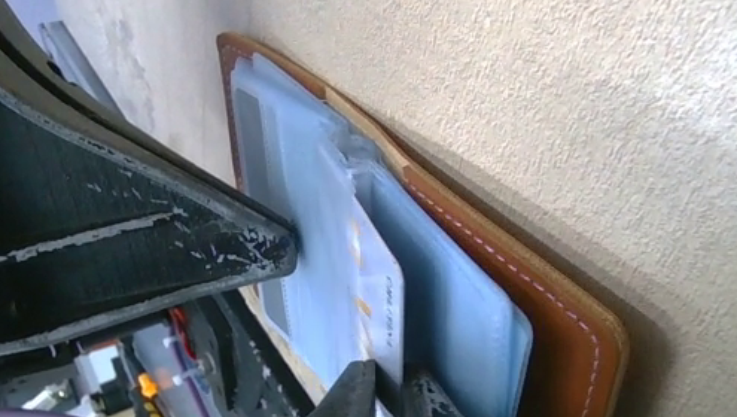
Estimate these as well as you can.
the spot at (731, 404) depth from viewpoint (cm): 8.6
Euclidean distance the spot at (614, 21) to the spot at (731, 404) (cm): 5.5
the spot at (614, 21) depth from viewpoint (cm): 8.7
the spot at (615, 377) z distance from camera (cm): 9.7
